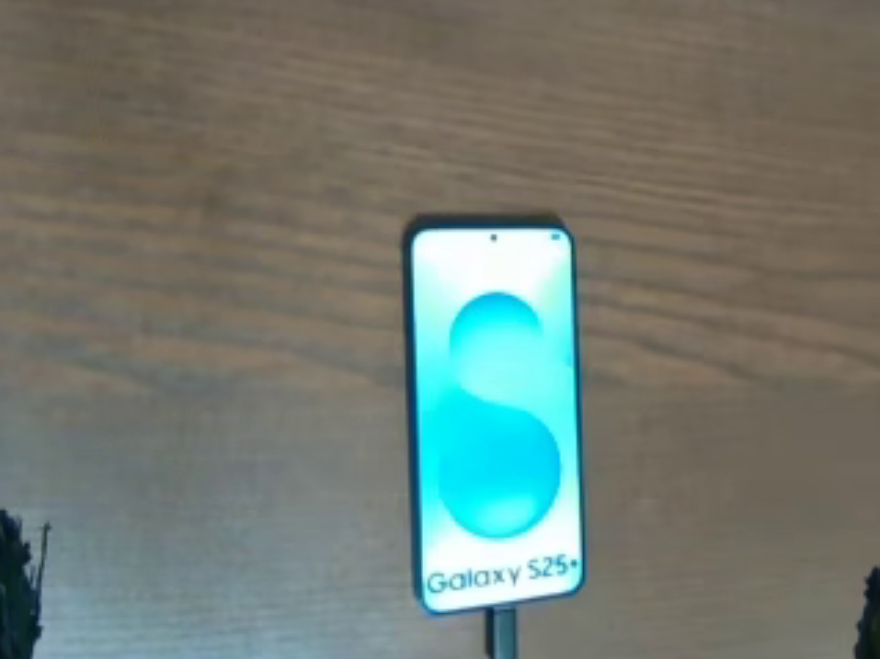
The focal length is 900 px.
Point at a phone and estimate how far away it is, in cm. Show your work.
Position in the image: (497, 481)
Endpoints: (487, 219), (502, 602)
Span in the image = sqrt((502 - 487)^2 + (602 - 219)^2) = 383 px
Actual span: about 15.9 cm
Distance = focal length * actual span / span in the image = 900 * 15.9 / 383 = 37.4 cm
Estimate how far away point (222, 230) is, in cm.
34.3
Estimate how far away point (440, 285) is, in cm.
36.6
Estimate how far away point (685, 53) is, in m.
0.422
